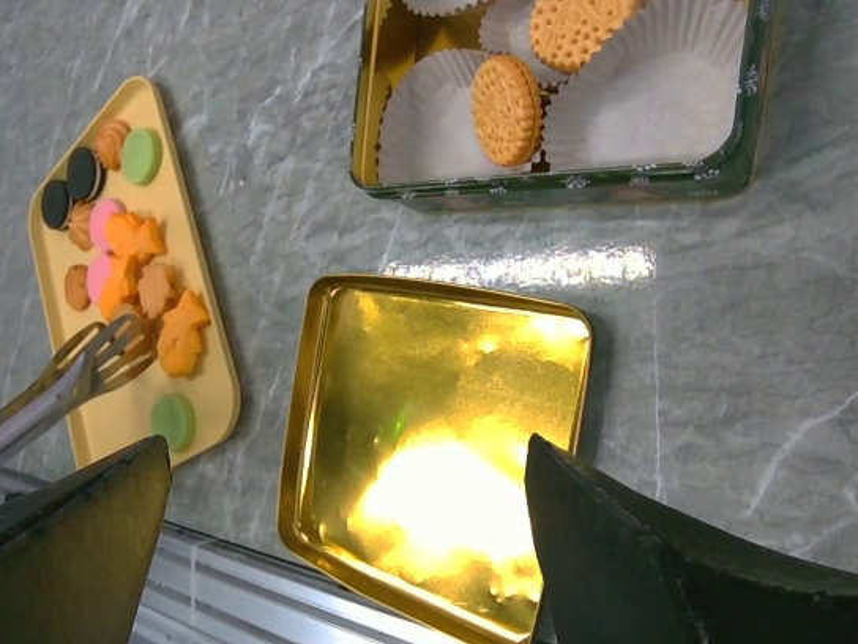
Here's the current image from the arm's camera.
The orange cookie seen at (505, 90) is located 20.2 cm from the end effector's fingertips.
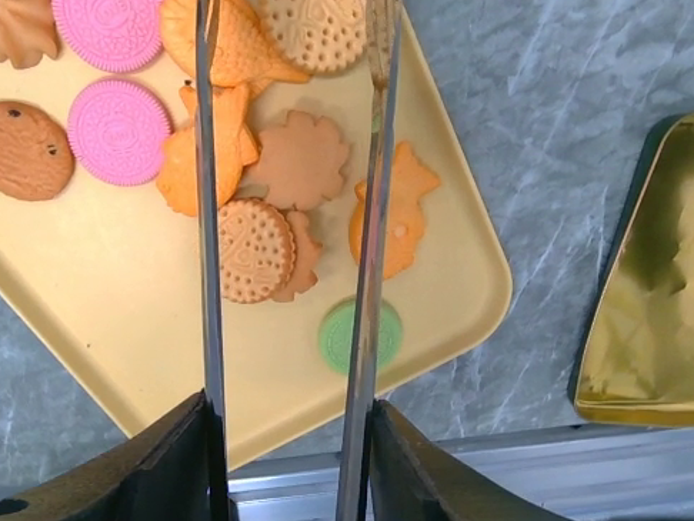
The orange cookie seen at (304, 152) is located 14.0 cm from the end effector's fingertips.
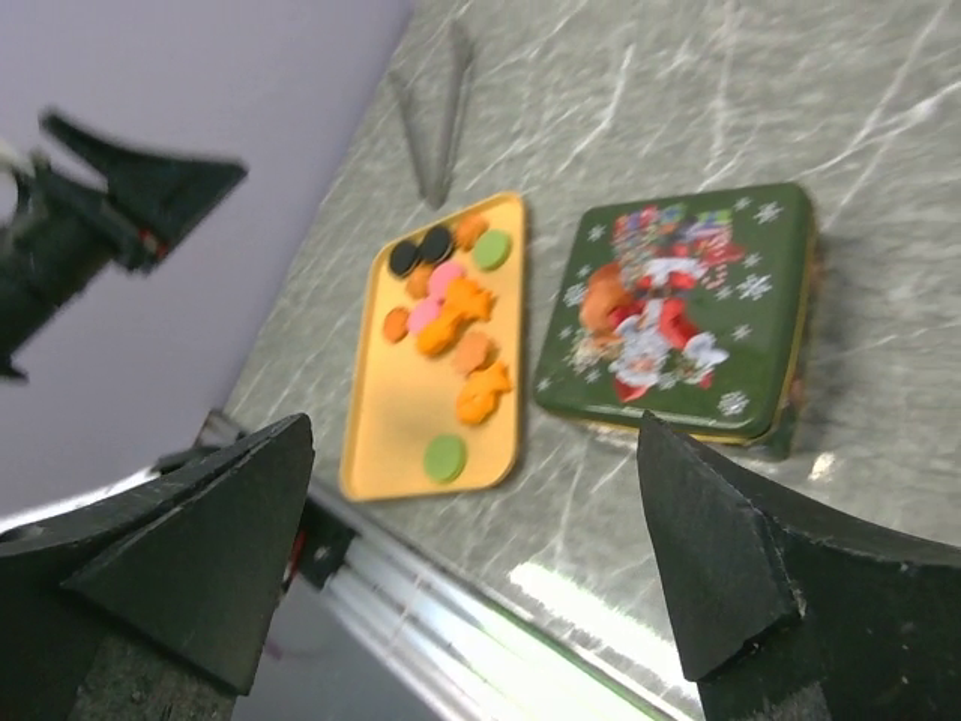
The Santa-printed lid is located 26.9 cm from the end effector's fingertips.
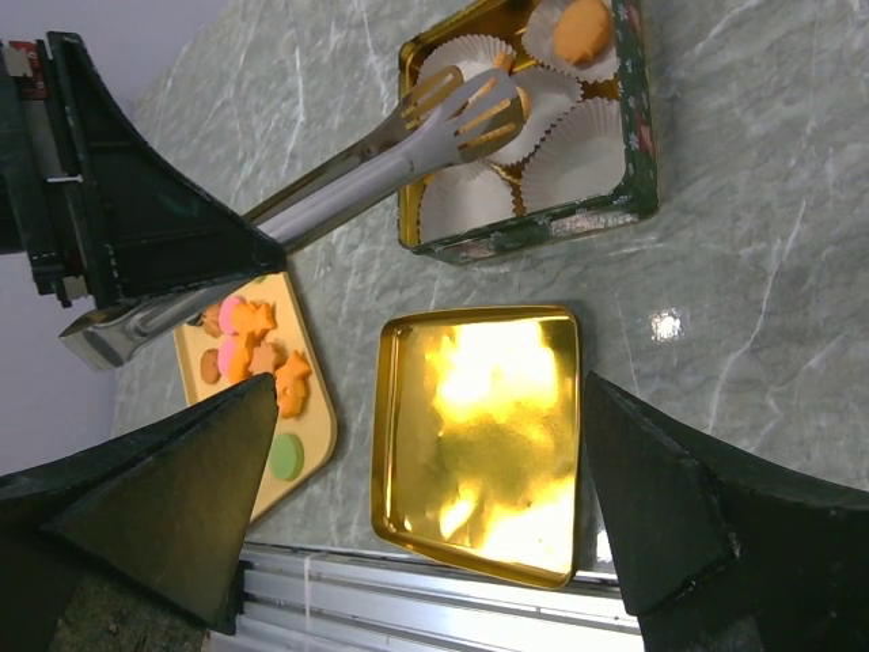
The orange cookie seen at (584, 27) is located 30.5 cm from the end effector's fingertips.
